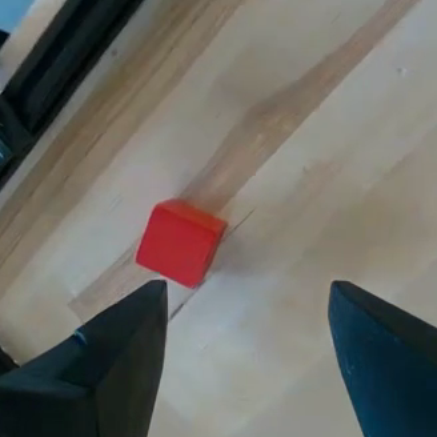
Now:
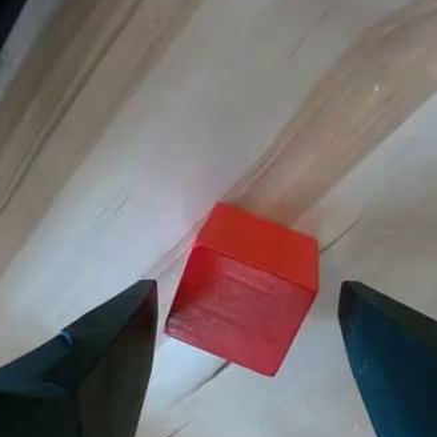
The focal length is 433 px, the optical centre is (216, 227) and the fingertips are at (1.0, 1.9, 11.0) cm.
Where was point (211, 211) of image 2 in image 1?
[161, 203]
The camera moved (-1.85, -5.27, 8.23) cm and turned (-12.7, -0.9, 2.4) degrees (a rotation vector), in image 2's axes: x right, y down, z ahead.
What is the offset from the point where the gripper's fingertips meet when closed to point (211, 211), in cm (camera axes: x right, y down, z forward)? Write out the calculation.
Match in image 1: (161, 203)
Lens distortion: small
Without the rotation = (161, 203) rotated by (12.7, 0.9, -2.4) degrees = (163, 106)
Shift in y = 106 − 211 = -105 px
Pixels from centre = 106 − 227 = -121 px
Depth = (focal length × move down − pixels from centre × move ahead) / shift = (433 × (-5.27) − (-121) × 8.23) / (-105) = (-2281.91 − (-995.83)) / (-105) = -1286.08 / (-105) = 12.2 cm
Right of the camera = (x − centre x) × depth / focal length = (211 − 216) × 12.2 / 433 = -0.1 cm
Down from the camera = (y − centre y) × depth / focal length = (211 − 227) × 12.2 / 433 = -0.5 cm
Offset = (right, down, depth) − fingertips = (-0.1, -0.5, 12.2) − (1.0, 1.9, 11.0) = (-1.1, -2.4, 1.2) cm
Between the fingers? no
